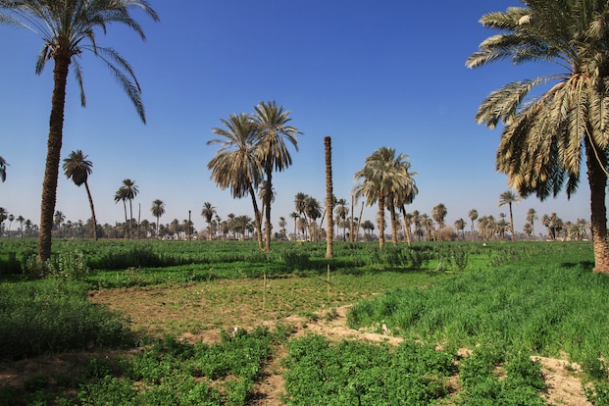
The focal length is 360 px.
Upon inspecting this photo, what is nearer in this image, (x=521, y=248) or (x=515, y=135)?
(x=515, y=135)

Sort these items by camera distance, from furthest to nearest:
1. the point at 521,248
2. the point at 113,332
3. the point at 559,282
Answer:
the point at 521,248 > the point at 559,282 > the point at 113,332

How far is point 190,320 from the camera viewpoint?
999 cm

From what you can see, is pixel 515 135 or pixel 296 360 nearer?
pixel 296 360

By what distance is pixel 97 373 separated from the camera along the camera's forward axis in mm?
5930

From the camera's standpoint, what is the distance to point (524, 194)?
17346 mm

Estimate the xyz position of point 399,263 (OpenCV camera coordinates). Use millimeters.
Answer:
(7123, 4521, 27015)

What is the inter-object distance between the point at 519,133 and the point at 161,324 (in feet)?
51.3

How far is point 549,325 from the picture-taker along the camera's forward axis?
24.1 ft

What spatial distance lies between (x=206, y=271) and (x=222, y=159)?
16.8 m

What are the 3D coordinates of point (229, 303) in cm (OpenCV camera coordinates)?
(-260, 350, 1257)

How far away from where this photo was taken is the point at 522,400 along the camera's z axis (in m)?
4.40

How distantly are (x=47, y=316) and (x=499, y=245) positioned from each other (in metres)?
60.1

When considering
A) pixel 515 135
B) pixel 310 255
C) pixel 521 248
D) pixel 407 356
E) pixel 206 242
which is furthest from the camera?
pixel 206 242

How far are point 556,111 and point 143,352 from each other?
49.6 ft

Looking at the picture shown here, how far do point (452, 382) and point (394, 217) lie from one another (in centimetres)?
3817

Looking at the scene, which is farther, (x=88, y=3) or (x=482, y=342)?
(x=88, y=3)

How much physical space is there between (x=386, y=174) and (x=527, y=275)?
2285 cm

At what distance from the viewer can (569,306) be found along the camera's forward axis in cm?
857

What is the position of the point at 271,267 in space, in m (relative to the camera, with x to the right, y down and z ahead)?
(-2.08, 4.02, 22.56)

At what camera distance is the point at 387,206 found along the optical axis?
42267 millimetres

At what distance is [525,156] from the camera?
15.0 metres

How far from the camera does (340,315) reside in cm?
1134
